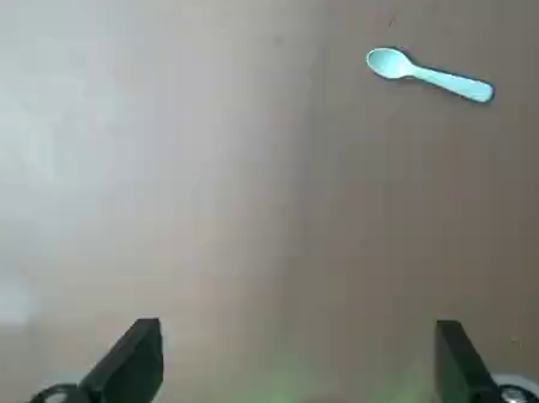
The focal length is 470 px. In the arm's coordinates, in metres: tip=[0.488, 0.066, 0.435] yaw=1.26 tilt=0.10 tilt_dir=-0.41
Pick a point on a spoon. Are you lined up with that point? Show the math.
Spoon: at (387, 61)
Where the gripper would land: (325, 131)
Offset right in the picture ≈ 0.074 m
Offset up in the picture ≈ 0.085 m
Picture right, in the arm's axes = (cos(yaw), sin(yaw)) = (cos(1.26), sin(1.26)) = (0.306, 0.952)
Picture up, in the arm's axes = (-sin(yaw), cos(yaw)) = (-0.952, 0.306)
Move = offset right · picture right + offset up · picture up = 0.074 · (0.306, 0.952) + 0.085 · (-0.952, 0.306) = (-0.058, 0.096) m
Target = tip + move = (0.488, 0.066) + (-0.058, 0.096) = (0.430, 0.162) m
Distance to move = √((-0.058)² + 0.096²) = 0.112 m
Lined up (within 0.02 m)? 0.112 ≥ 0.02, so no
